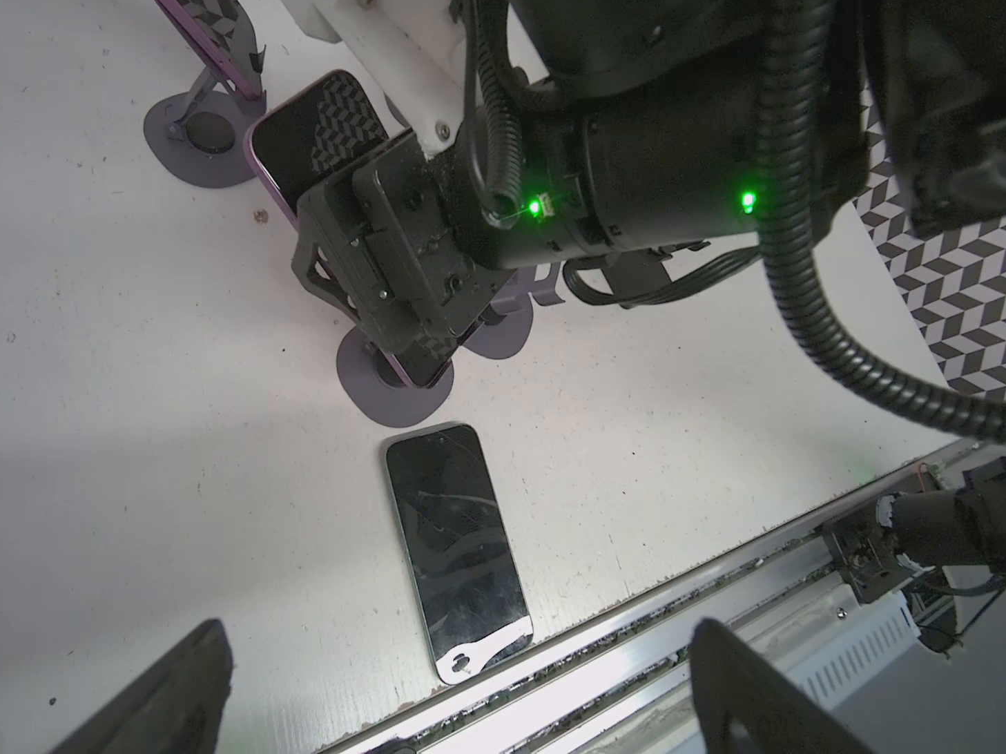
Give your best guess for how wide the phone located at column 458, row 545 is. 69 millimetres.
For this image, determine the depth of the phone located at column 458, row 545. 313 millimetres.
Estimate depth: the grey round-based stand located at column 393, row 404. 335 millimetres.
